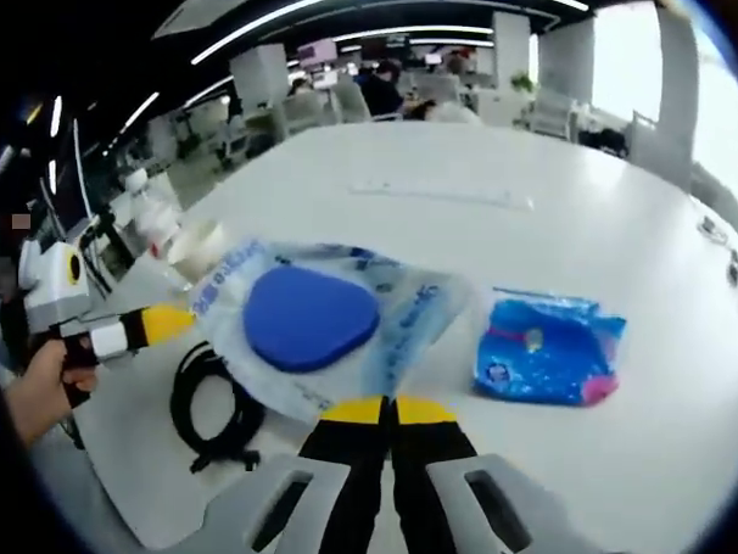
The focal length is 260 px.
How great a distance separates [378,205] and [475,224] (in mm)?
141

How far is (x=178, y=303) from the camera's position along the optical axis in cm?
27.9

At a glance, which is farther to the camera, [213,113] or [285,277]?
[213,113]

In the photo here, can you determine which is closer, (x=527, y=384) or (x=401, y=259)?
(x=527, y=384)

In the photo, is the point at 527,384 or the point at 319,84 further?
the point at 319,84

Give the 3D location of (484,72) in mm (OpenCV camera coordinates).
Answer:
(2186, -4072, 3511)

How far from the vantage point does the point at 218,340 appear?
170 millimetres

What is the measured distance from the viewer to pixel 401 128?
0.711 meters

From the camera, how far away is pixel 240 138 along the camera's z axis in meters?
2.917

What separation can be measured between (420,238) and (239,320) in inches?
8.47

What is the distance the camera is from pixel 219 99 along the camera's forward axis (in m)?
3.681

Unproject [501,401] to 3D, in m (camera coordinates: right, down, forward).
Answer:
(0.095, 0.090, 0.154)

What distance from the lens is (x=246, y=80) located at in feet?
12.307

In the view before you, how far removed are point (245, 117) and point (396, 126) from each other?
3268 millimetres

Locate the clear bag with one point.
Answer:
(331, 331)

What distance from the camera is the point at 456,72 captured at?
12.234 ft

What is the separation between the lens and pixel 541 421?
0.439ft

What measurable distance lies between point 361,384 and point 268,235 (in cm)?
28.7
